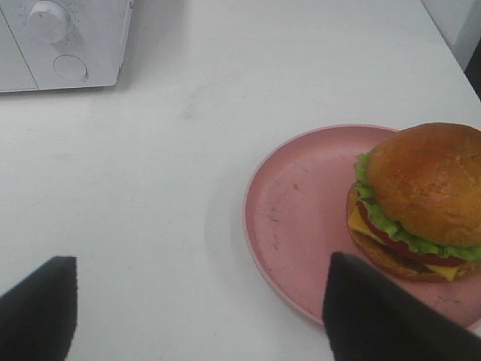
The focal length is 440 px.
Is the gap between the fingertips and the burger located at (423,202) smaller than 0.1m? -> No.
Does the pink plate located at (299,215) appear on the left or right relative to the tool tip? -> Easy: right.
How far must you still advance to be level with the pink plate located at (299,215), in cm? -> Estimated 26cm.
